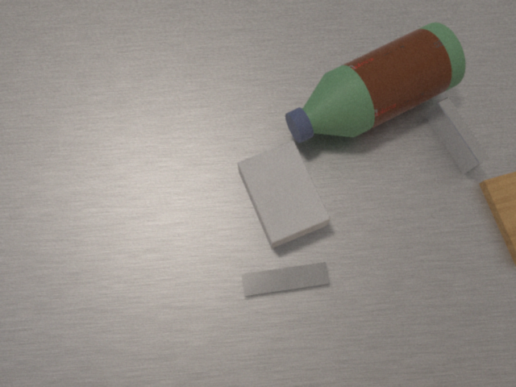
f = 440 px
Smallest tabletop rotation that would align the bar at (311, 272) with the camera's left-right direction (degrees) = 8°
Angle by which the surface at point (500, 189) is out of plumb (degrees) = 90°
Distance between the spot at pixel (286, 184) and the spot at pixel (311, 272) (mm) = 81 millimeters
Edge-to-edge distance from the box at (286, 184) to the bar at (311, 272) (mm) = 20 millimeters
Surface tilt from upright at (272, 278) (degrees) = 90°
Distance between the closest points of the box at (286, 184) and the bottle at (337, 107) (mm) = 4 millimeters
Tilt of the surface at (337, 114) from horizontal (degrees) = 45°
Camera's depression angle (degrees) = 74°
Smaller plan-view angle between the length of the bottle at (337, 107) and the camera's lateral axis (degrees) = 28°
